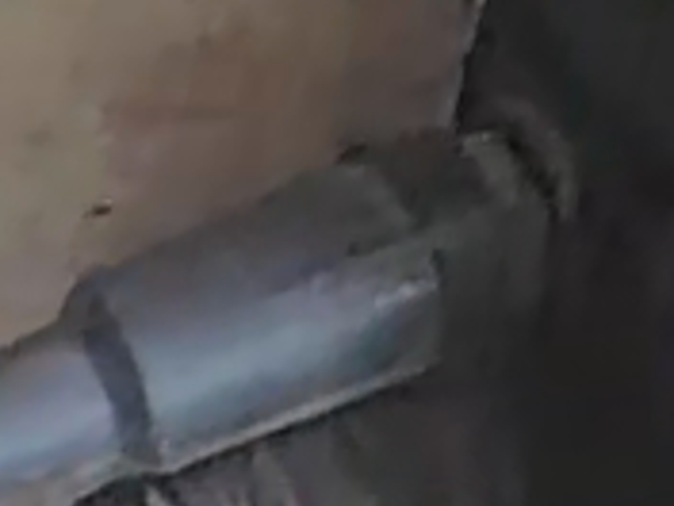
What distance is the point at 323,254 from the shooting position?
0.349 metres

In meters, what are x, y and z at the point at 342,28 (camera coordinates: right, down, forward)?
(0.001, -0.059, 0.583)

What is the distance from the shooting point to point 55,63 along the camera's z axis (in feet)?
1.921

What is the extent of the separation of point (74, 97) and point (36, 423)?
259 millimetres

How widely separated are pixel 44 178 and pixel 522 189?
10.52 inches

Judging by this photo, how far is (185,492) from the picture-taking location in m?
0.378

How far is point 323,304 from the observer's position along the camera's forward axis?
351 millimetres

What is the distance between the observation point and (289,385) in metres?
0.355

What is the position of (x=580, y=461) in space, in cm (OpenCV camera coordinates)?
(4.1, 3.5, 37.4)

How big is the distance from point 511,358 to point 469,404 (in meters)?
0.012

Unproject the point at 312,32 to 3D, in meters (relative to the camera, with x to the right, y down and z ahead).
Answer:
(-0.007, -0.058, 0.583)

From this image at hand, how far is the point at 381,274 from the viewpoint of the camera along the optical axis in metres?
0.350

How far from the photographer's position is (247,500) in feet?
1.252

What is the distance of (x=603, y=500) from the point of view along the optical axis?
0.377m

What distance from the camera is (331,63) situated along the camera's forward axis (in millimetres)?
588
